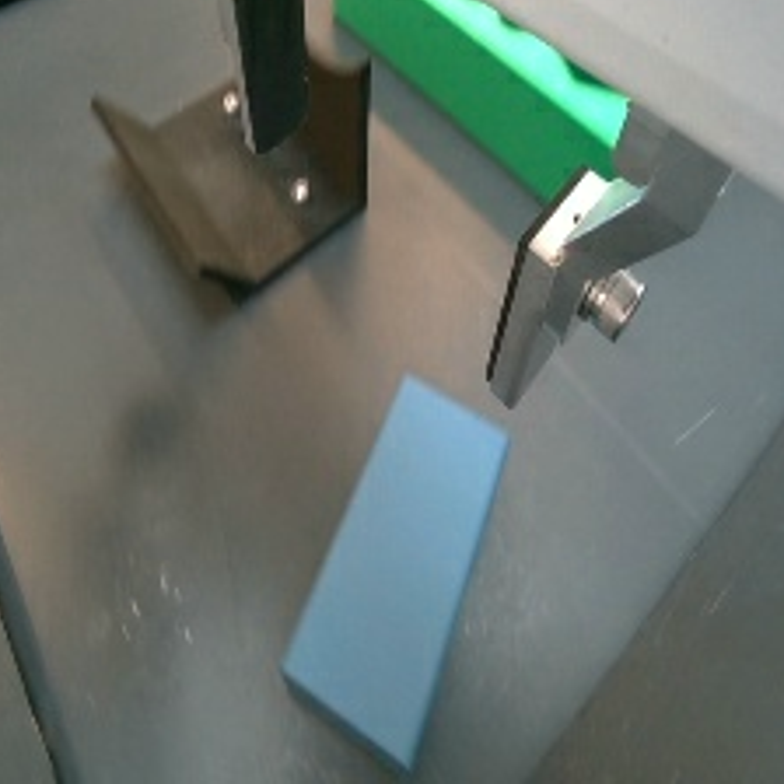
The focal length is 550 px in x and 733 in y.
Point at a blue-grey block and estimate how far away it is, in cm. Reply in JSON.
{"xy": [369, 645], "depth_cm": 18.7}
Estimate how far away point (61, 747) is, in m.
0.20
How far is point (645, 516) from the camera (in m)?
0.24
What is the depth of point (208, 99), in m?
0.35
